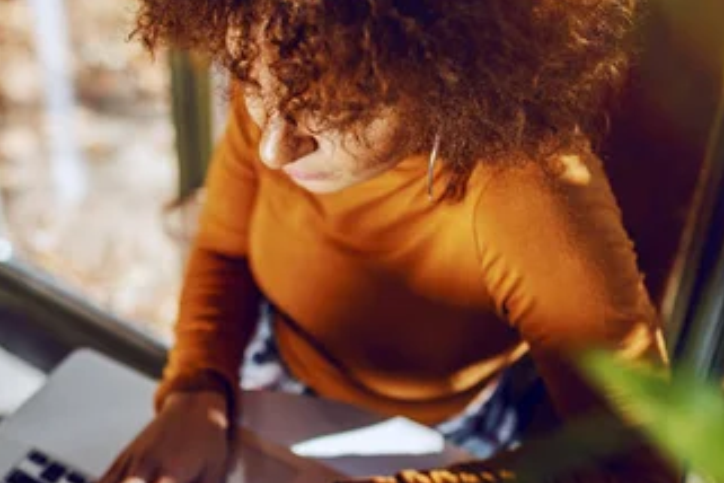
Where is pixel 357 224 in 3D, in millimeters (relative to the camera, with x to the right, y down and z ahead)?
(-5, -16, 1129)

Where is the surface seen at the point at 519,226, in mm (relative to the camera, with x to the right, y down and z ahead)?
(137, -12, 1014)

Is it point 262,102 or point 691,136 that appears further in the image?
point 691,136

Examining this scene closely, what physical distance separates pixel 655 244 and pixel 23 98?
1877mm

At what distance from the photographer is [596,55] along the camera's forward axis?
0.93 meters

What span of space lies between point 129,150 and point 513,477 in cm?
181

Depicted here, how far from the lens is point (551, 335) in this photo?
104 centimetres

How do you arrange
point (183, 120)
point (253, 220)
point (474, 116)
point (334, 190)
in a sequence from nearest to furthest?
point (474, 116)
point (334, 190)
point (253, 220)
point (183, 120)

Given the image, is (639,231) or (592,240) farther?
(639,231)

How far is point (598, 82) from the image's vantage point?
97cm

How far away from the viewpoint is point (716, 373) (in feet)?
4.48

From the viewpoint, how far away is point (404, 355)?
3.93ft

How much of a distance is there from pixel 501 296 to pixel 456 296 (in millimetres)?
65

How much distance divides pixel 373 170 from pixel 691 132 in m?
0.37

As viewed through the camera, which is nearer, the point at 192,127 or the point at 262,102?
the point at 262,102

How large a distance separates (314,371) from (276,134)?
1.37ft

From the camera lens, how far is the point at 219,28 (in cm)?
90

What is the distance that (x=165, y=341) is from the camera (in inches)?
82.7

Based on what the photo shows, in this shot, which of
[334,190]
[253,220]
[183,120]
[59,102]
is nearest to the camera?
[334,190]

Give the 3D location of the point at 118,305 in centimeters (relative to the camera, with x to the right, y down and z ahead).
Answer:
(-51, 13, 235)

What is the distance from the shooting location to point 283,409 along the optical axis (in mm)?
1196

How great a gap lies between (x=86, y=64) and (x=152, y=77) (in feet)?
0.57

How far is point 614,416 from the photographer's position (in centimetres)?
100
